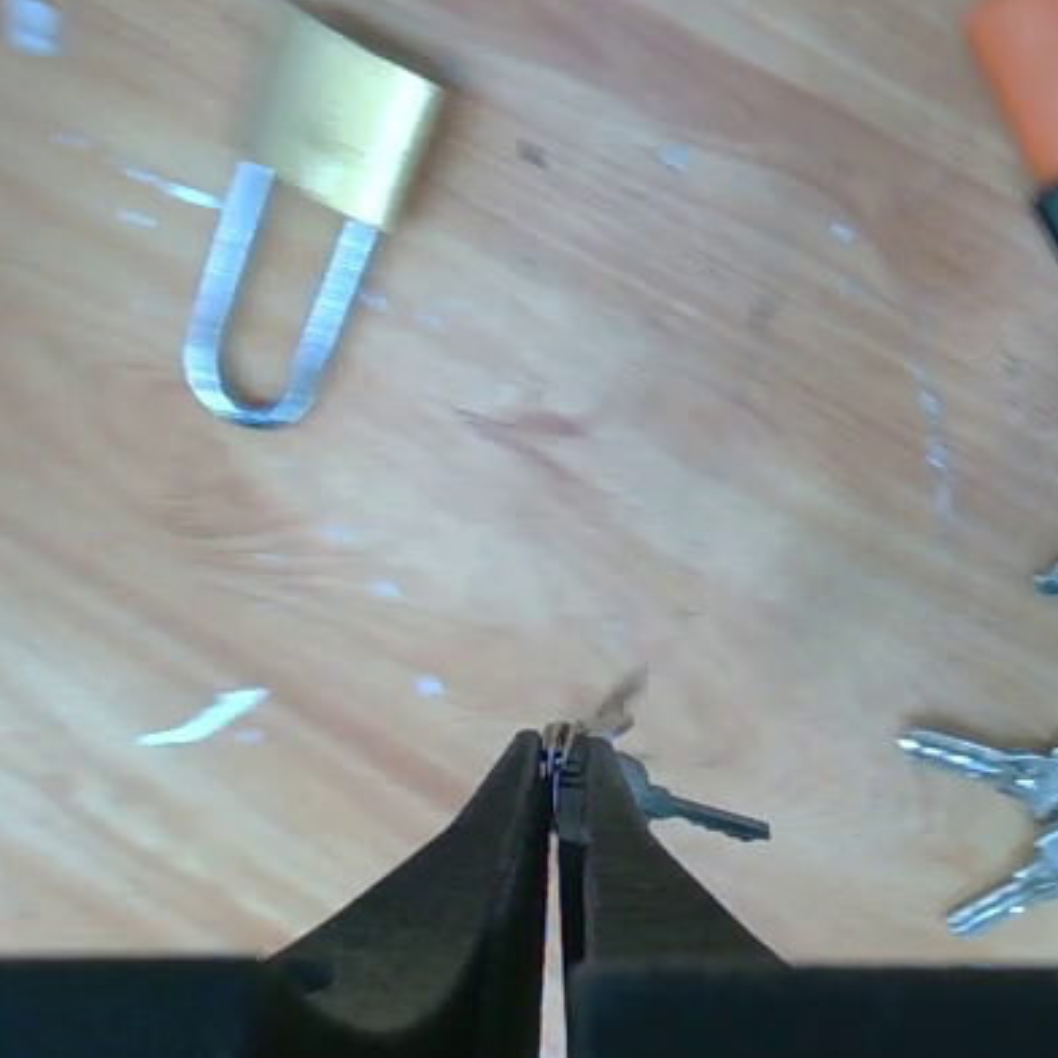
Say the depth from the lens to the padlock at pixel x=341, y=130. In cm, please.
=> Around 18.5 cm.
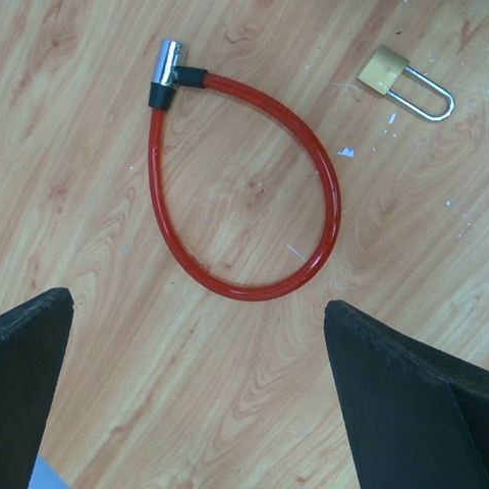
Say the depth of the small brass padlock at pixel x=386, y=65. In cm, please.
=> Around 33.2 cm.
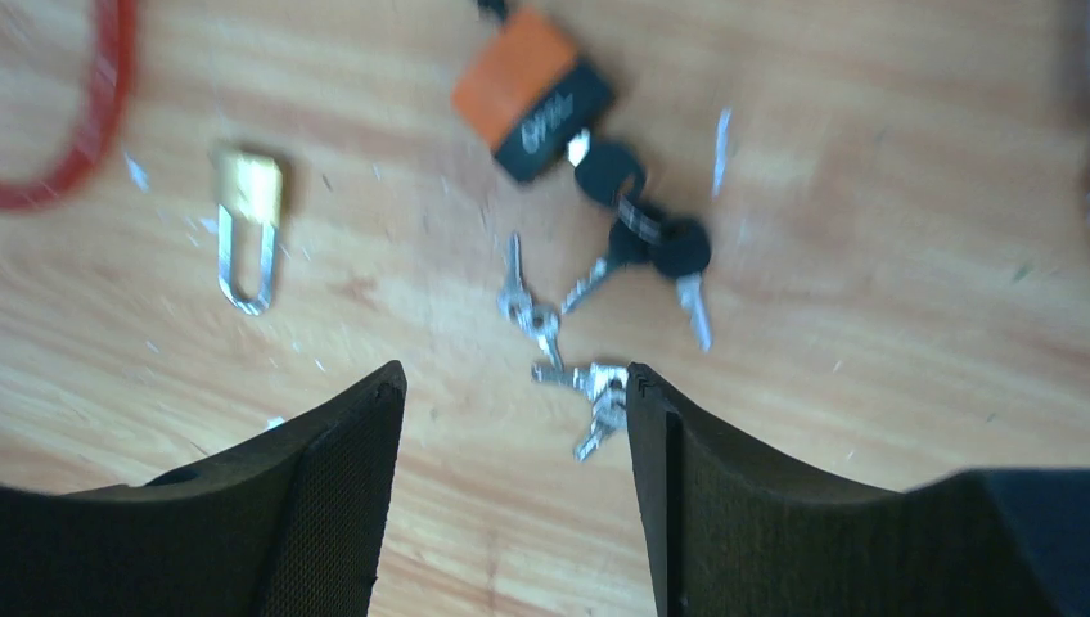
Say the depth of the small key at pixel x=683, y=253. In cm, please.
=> Around 19.9 cm.
